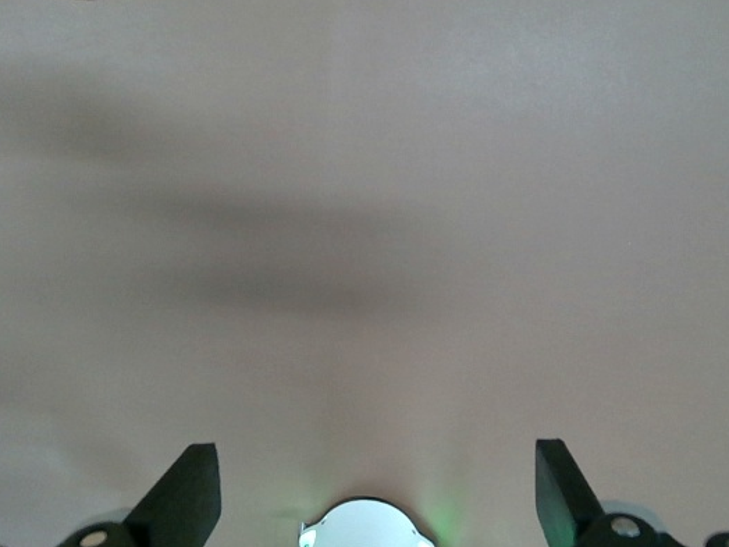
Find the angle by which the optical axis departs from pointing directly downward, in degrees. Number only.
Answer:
18
